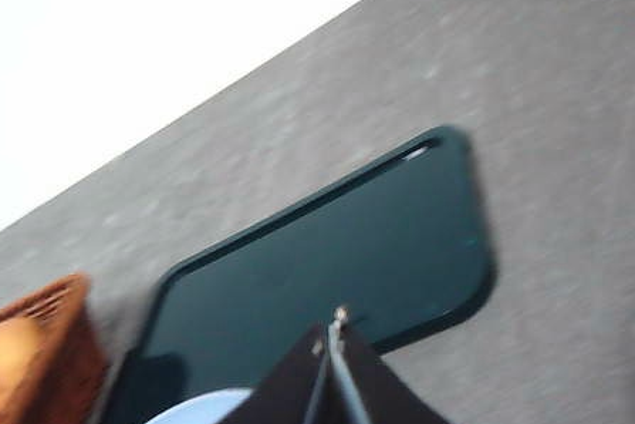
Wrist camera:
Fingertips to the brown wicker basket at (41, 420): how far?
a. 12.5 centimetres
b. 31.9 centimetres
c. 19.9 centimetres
b.
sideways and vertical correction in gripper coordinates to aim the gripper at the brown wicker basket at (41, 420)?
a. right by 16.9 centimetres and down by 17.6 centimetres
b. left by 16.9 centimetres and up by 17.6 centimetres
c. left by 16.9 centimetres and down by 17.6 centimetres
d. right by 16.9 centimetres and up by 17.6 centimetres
c.
